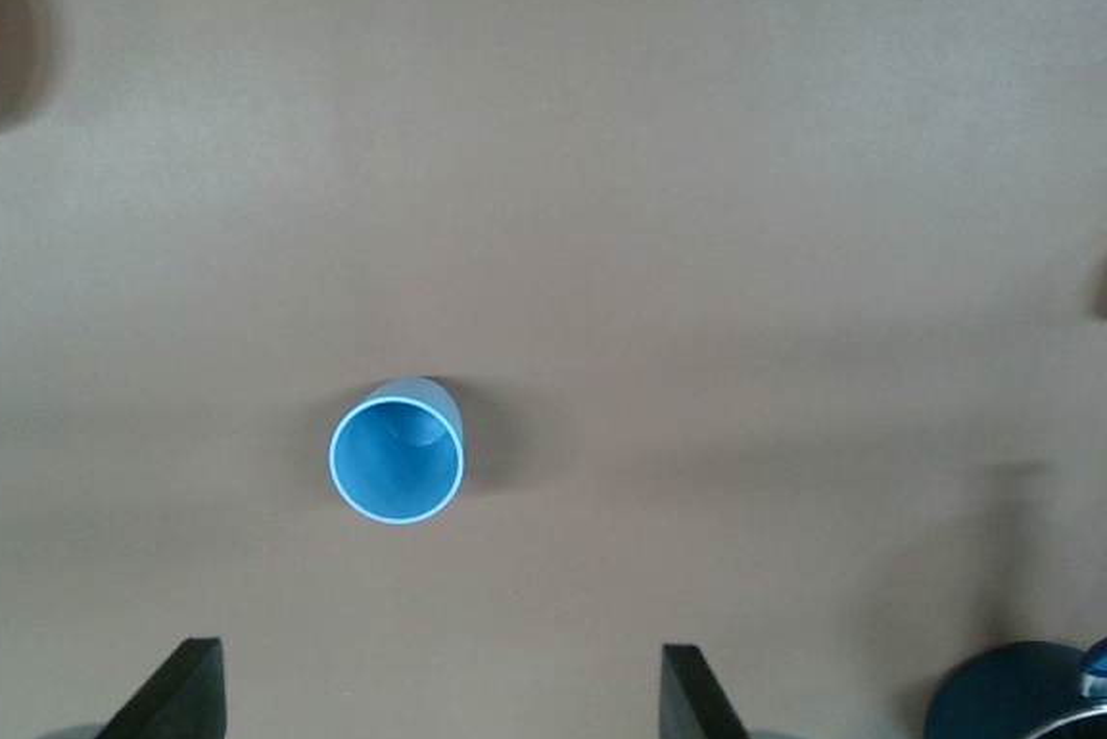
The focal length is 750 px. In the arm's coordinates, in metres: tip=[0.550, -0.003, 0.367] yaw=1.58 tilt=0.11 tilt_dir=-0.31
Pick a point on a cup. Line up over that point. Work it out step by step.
Cup: pixel (398, 446)
Going straight down, the gripper lands at: (494, 362)
Error right in the image ≈ -0.069 m
Error up in the image ≈ -0.056 m
Image right, in the arm's axes = (cos(yaw), sin(yaw)) = (cos(1.58), sin(1.58)) = (-0.009, 1.000)
Image up, in the arm's axes = (-sin(yaw), cos(yaw)) = (-1.000, -0.009)
Move = error right × image right + error up × image up = -0.069 × (-0.009, 1.000) + (-0.056) × (-1.000, -0.009) = (0.057, -0.068) m
New position = tip + move = (0.550, -0.003) + (0.057, -0.068) = (0.607, -0.071) m
Distance to move = √(0.057² + (-0.068)²) = 0.089 m
Already lined up (within 0.02 m)? 0.089 ≥ 0.02, so no
